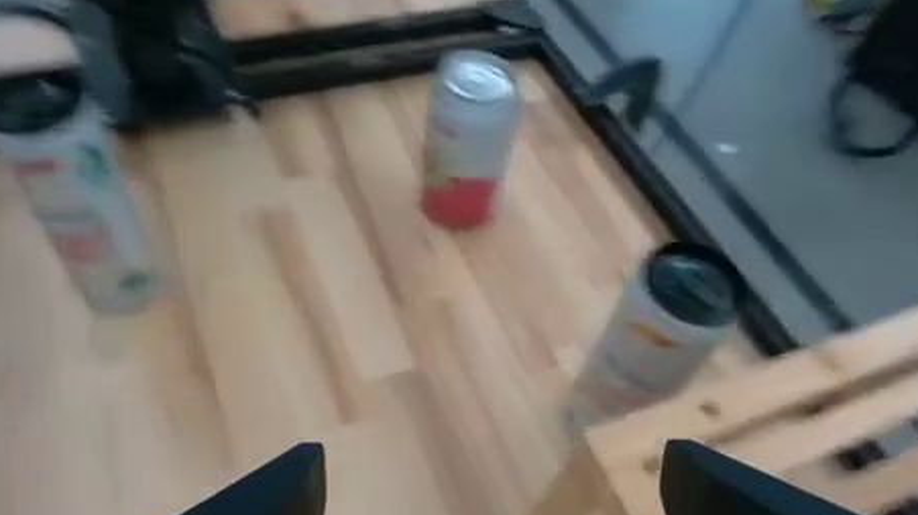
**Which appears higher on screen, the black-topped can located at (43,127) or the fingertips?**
The black-topped can located at (43,127).

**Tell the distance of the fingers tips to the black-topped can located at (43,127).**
34.4 centimeters.

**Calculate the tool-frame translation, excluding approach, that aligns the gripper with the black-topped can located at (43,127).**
Left: 21.7 centimeters and up: 4.7 centimeters.

